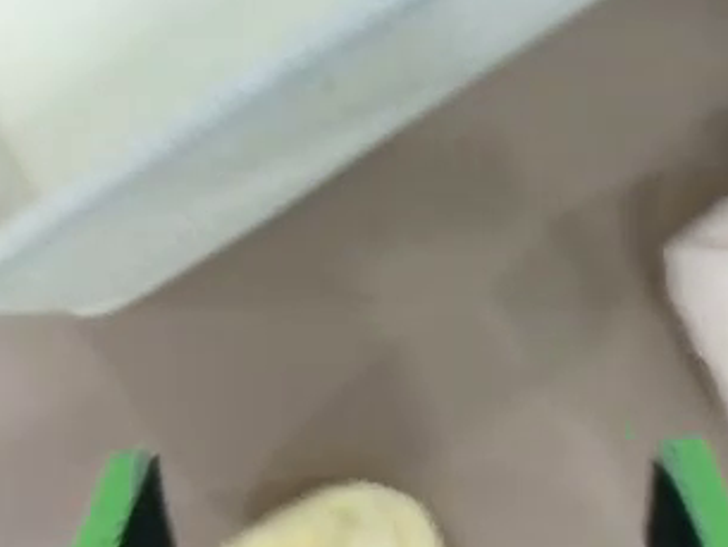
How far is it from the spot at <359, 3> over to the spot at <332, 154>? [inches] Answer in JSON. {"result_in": 4.0}
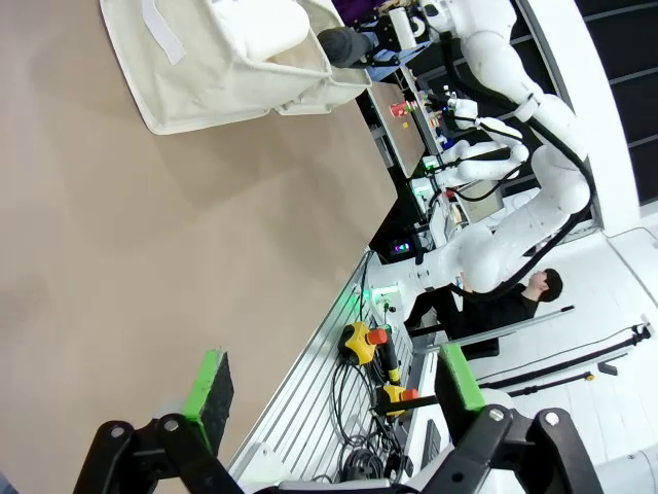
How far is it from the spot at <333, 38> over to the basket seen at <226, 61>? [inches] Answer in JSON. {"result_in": 13.2}
